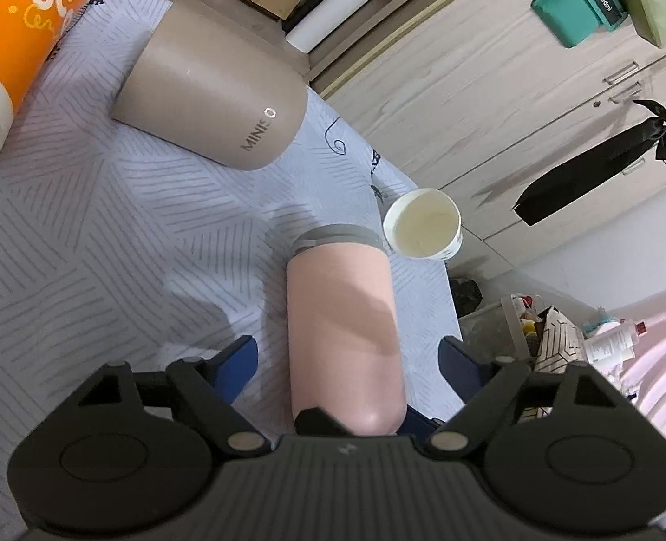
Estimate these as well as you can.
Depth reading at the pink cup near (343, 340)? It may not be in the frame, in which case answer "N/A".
Approx. 16.4 cm
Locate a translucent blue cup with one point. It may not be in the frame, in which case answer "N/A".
N/A
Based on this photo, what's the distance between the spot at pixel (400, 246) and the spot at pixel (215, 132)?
Approx. 21.6 cm
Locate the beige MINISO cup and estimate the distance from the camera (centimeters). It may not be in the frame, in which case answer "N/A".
(211, 94), 15.0 cm
